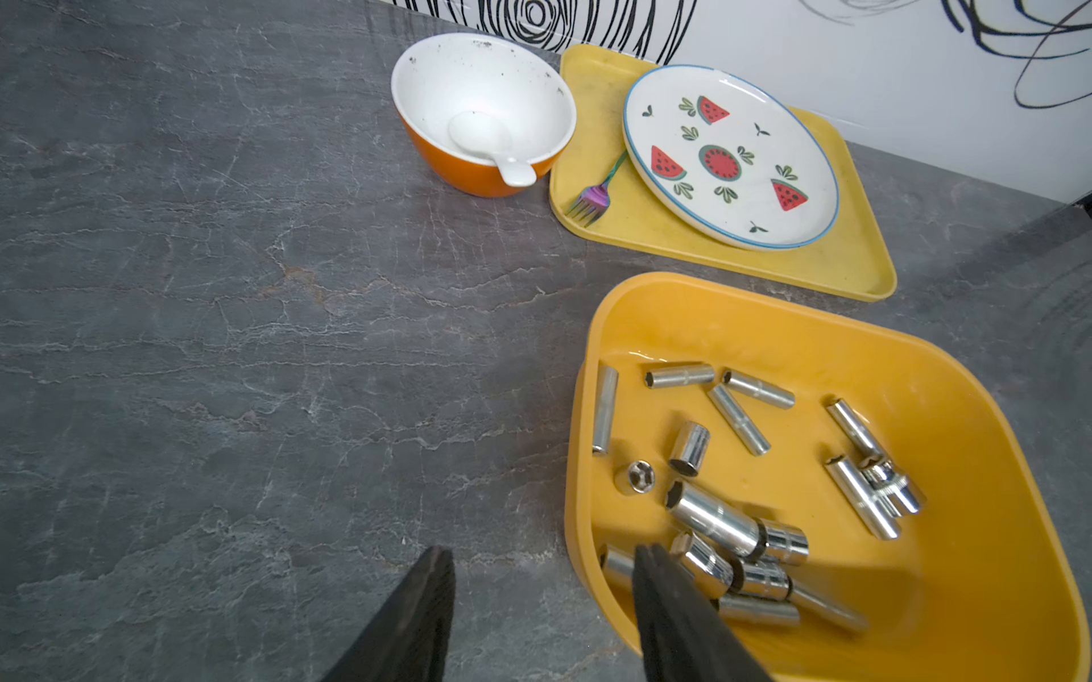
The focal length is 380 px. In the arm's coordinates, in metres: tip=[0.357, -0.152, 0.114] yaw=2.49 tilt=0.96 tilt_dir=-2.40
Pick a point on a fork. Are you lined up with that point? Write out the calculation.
Fork: pixel (593, 201)
Where the gripper would land if lowered vertically: (491, 556)
Gap right in the image: about 0.064 m
Gap up in the image: about 0.225 m
Image right, in the arm's axes = (cos(yaw), sin(yaw)) = (cos(2.49), sin(2.49)) = (-0.795, 0.606)
Image up, in the arm's axes = (-sin(yaw), cos(yaw)) = (-0.606, -0.795)
Move = gap right * image right + gap up * image up = 0.064 * (-0.795, 0.606) + 0.225 * (-0.606, -0.795) = (-0.187, -0.140) m
New position = tip + move = (0.357, -0.152) + (-0.187, -0.140) = (0.170, -0.292) m
Distance to move = sqrt((-0.187)^2 + (-0.140)^2) = 0.234 m
Lined up (within 0.02 m)? 0.234 >= 0.02, so no
